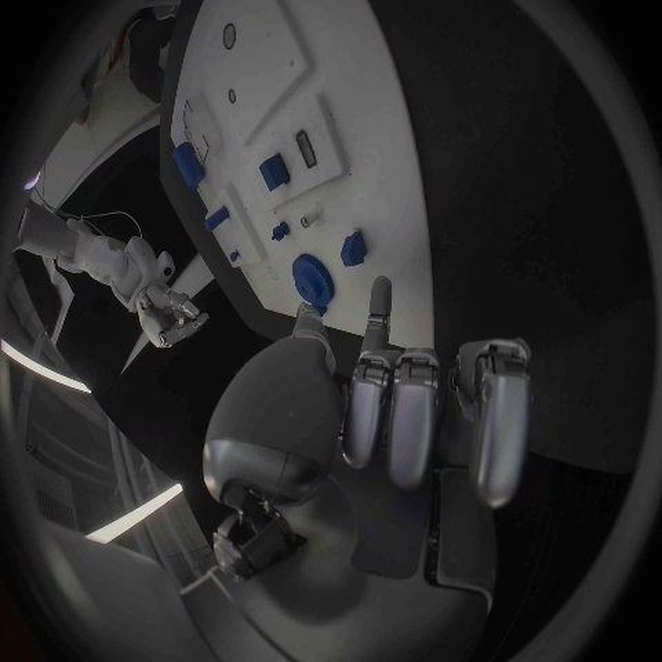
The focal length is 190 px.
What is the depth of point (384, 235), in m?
0.143
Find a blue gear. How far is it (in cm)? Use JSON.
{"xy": [313, 282], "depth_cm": 22.2}
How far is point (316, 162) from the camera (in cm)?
12.3
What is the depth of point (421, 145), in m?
0.088
